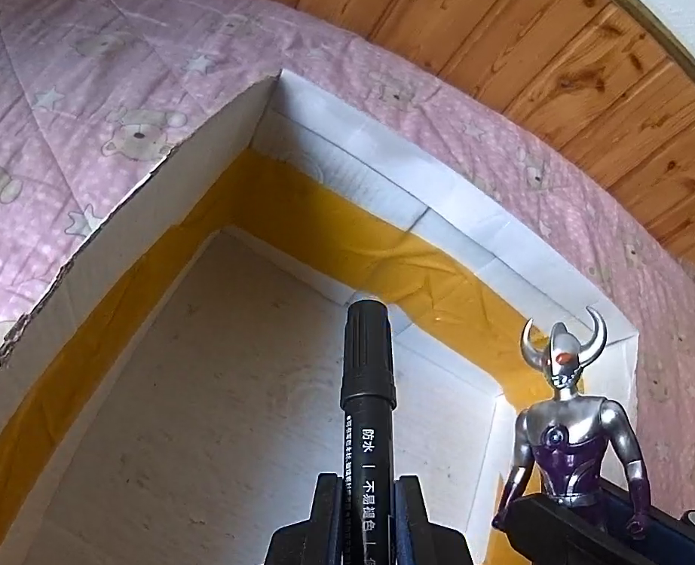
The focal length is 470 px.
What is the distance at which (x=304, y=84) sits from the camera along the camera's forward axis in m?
0.189

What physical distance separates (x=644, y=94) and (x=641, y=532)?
0.535m

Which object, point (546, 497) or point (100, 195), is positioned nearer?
point (546, 497)

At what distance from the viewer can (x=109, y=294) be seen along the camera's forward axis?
0.489 ft

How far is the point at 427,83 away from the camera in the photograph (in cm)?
47.7

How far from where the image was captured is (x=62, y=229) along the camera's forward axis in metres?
0.237

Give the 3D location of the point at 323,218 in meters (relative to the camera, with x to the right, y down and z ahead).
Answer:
(-0.012, -0.034, 0.242)

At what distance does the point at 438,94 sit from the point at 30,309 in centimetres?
47.0

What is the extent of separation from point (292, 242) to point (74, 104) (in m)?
0.205

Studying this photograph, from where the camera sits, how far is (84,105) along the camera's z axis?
0.286 metres

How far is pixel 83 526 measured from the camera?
0.549 ft

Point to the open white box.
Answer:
(249, 142)

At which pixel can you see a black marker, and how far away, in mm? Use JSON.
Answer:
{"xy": [368, 458], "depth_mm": 112}

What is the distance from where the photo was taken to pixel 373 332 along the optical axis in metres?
0.139

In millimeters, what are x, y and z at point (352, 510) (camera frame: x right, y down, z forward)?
(1, 56, 105)

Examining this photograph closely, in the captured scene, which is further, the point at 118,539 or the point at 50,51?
the point at 50,51

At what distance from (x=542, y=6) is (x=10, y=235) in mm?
515

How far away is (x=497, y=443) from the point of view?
0.278 m

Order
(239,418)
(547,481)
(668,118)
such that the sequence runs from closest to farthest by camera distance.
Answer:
(547,481)
(239,418)
(668,118)
